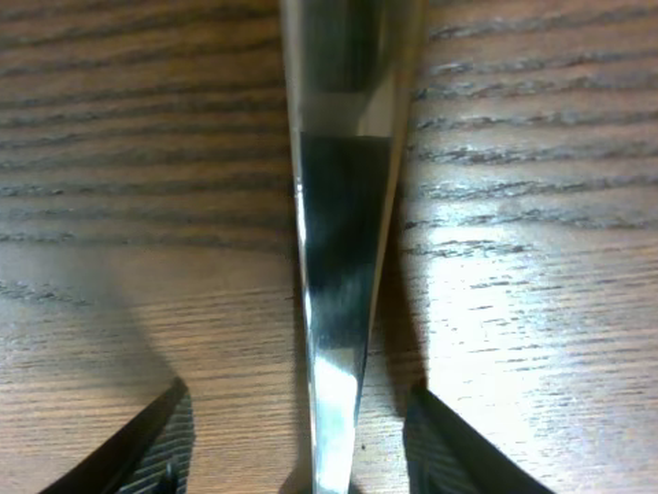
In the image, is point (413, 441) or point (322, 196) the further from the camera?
point (413, 441)

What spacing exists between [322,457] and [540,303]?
5.8 cm

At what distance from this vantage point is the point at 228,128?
0.06 m

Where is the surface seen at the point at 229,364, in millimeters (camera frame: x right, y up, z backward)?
(-20, -23, -87)

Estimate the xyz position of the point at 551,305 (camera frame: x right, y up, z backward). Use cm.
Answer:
(4.0, -1.0, -8.3)

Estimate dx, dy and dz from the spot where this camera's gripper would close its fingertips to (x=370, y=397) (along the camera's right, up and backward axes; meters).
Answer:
(0.017, 0.003, 0.000)

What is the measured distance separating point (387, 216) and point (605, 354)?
0.183 feet

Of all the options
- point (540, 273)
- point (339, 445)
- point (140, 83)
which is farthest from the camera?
point (339, 445)

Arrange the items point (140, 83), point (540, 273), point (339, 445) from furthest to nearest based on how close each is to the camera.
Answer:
point (339, 445) > point (540, 273) > point (140, 83)

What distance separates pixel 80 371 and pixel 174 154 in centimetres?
5.3

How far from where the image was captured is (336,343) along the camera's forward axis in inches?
3.27

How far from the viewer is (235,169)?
0.216 feet

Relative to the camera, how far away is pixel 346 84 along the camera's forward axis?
5.9cm

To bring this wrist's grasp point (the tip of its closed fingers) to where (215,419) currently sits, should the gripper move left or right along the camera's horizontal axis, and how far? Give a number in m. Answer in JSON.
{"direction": "left", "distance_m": 0.017}

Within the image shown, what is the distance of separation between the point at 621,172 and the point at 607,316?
0.03m

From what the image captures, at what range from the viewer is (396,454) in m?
0.11

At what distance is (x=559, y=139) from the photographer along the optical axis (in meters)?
0.07

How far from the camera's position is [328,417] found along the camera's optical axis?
0.308 ft

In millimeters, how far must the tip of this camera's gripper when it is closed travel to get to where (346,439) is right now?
14

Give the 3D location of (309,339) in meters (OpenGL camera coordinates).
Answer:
(-0.004, -0.017, -0.083)

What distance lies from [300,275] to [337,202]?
0.02 metres

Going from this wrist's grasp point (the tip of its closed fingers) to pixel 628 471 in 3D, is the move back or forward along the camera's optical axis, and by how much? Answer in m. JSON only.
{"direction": "forward", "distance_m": 0.019}

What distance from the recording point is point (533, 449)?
4.23 inches

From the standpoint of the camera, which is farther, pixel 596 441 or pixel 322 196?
pixel 596 441

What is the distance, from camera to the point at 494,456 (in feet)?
0.22

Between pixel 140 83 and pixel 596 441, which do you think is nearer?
pixel 140 83

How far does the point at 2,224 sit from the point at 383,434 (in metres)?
0.09
